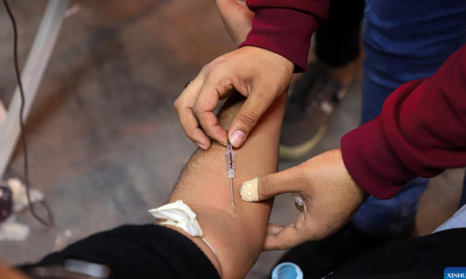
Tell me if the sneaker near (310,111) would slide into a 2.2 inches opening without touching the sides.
no
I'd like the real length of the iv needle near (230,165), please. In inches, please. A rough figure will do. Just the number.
3
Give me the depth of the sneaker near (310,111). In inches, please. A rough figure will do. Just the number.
53
